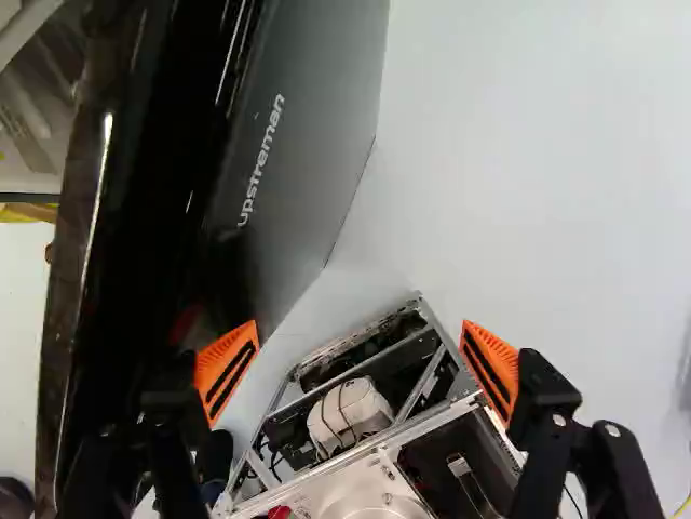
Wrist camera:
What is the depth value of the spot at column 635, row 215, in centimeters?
83.3cm
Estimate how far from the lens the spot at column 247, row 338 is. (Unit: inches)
6.8in
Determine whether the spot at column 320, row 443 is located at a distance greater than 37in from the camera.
No
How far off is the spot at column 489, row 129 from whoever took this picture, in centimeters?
79.8cm
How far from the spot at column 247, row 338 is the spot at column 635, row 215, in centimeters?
121.5cm
